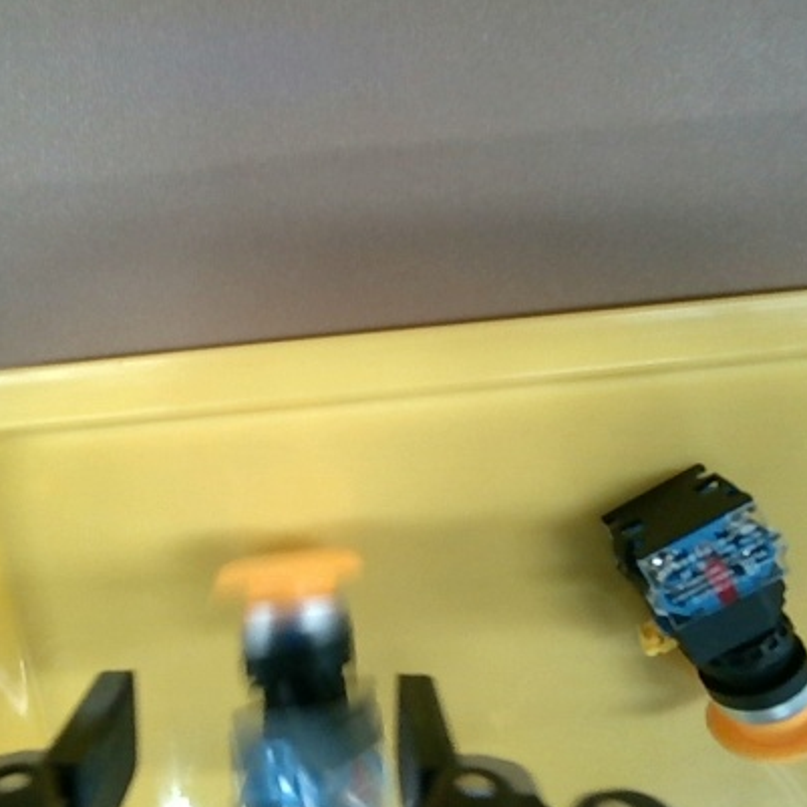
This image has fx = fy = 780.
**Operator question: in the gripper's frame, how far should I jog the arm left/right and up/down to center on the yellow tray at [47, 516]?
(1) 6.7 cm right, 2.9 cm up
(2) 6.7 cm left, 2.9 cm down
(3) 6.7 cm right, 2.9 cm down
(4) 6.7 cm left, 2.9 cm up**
(4) 6.7 cm left, 2.9 cm up

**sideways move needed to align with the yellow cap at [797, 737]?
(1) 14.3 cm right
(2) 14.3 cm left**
(1) 14.3 cm right

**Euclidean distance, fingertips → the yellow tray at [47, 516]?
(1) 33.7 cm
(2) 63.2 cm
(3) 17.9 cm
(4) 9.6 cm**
(4) 9.6 cm

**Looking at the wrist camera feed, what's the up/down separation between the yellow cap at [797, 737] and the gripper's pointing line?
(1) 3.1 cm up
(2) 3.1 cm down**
(2) 3.1 cm down

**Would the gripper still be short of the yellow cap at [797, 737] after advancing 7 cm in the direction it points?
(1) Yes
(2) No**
(2) No

